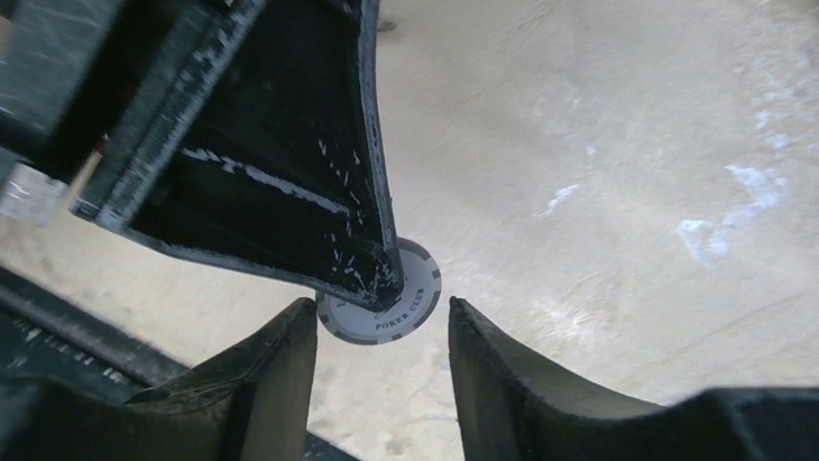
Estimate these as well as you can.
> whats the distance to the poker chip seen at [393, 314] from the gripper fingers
Approximately 0.4 cm
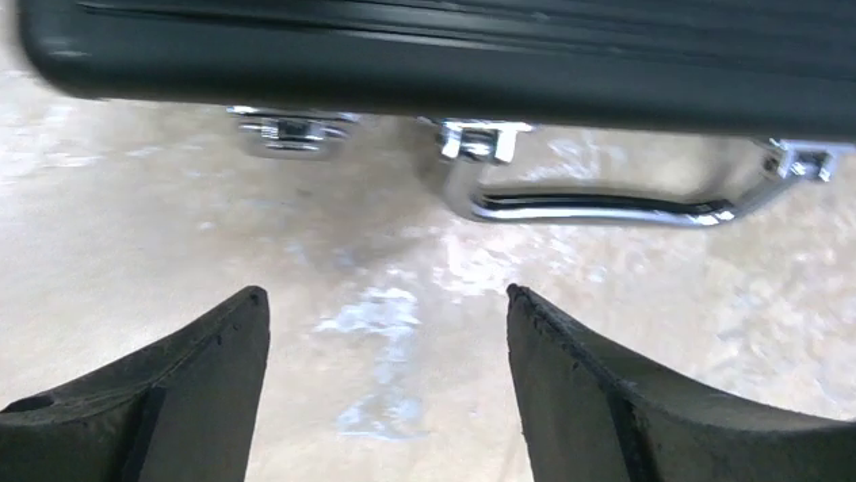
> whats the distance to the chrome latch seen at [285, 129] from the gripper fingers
Approximately 5.1 cm
